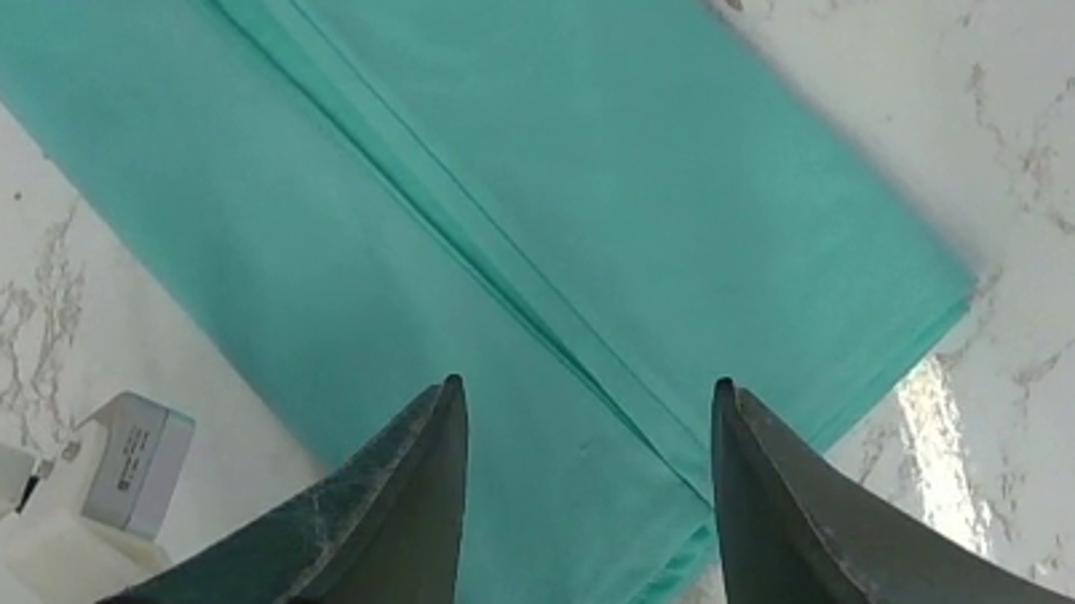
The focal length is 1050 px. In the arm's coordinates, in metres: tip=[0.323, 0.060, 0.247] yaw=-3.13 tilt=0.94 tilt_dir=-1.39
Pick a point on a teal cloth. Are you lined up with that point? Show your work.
Teal cloth: at (407, 118)
Going straight down, the gripper lands at: (731, 358)
Gap right in the image ≈ -0.123 m
Gap up in the image ≈ 0.092 m
Image right, in the arm's axes = (cos(yaw), sin(yaw)) = (cos(-3.13), sin(-3.13)) = (-1.000, -0.012)
Image up, in the arm's axes = (-sin(yaw), cos(yaw)) = (0.012, -1.000)
Move = gap right * image right + gap up * image up = -0.123 * (-1.000, -0.012) + 0.092 * (0.012, -1.000) = (0.124, -0.091) m
New position = tip + move = (0.323, 0.060) + (0.124, -0.091) = (0.447, -0.031) m
Length of the move = sqrt(0.124^2 + (-0.091)^2) = 0.154 m
Lined up (within 0.02 m)? 0.154 >= 0.02, so no
